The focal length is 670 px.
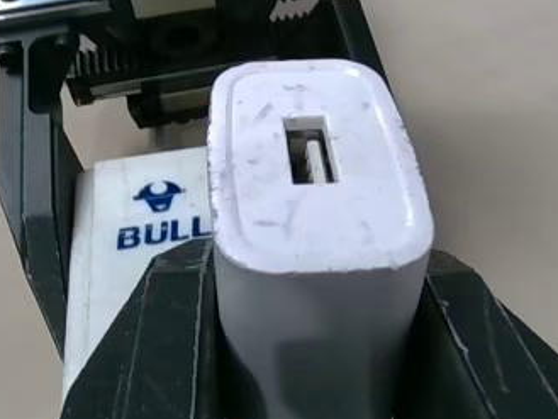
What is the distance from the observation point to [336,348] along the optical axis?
0.241 ft

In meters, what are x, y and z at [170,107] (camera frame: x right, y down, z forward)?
(-0.030, -0.028, 0.183)

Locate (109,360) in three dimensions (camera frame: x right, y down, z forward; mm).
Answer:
(-17, 15, 67)

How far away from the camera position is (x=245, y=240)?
0.070 meters

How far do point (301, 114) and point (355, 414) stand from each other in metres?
0.037

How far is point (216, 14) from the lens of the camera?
0.158m

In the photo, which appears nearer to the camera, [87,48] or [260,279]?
[260,279]

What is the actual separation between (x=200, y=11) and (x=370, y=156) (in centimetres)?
9.1

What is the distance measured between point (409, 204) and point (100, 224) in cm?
8.1

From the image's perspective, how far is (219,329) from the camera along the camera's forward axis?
7.7cm

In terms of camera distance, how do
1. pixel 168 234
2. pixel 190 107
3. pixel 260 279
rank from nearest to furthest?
pixel 260 279 < pixel 168 234 < pixel 190 107

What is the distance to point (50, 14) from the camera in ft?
0.493

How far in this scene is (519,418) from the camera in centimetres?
6.3

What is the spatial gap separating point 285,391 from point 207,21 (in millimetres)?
107

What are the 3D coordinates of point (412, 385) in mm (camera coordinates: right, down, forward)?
(15, 20, 79)

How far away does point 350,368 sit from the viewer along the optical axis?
76 millimetres

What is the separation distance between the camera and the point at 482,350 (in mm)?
69

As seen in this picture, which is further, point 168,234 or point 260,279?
point 168,234

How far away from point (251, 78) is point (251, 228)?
2.7cm

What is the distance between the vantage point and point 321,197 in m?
0.074

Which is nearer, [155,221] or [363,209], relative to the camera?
[363,209]

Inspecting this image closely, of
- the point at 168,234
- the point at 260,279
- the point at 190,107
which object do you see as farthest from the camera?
the point at 190,107
